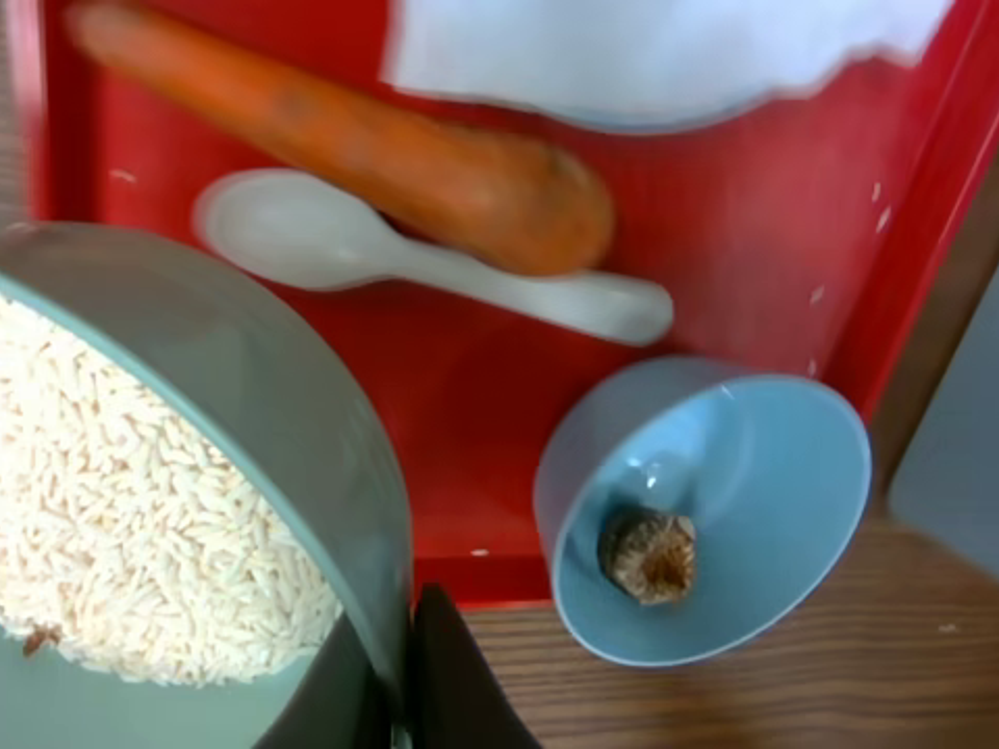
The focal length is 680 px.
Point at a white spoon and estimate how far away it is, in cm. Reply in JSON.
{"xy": [284, 225], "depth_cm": 18.9}
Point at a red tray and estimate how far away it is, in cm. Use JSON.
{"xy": [791, 207], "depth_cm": 24.0}
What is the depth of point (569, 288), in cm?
22.0
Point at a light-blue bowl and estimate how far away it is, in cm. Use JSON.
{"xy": [731, 446], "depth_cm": 26.7}
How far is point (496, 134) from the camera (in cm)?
17.8
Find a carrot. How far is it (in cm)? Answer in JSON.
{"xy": [492, 190], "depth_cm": 17.6}
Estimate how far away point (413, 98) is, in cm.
17.4
